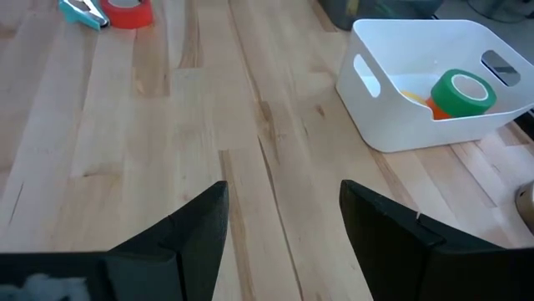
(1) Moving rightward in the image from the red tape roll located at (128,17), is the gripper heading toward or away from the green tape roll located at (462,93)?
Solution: toward
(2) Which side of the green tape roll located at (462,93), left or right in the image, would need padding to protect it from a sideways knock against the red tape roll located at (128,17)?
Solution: left
